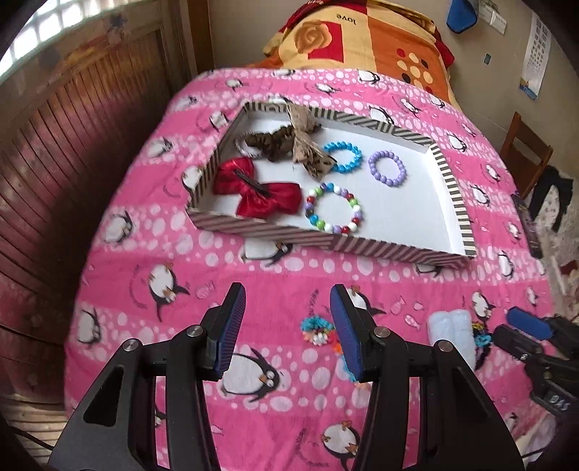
Operator: Is pixel x=393, y=260 nearer than 44 cm to the camera or not?
Robot: yes
Operator: Is pixel x=233, y=221 nearer than 30 cm to the camera or not?
Robot: yes
Operator: Is pixel x=185, y=299 nearer than 40 cm to the camera or not?
Robot: yes
Operator: Is pixel x=401, y=186 nearer than 20 cm to the camera or not?
Robot: no
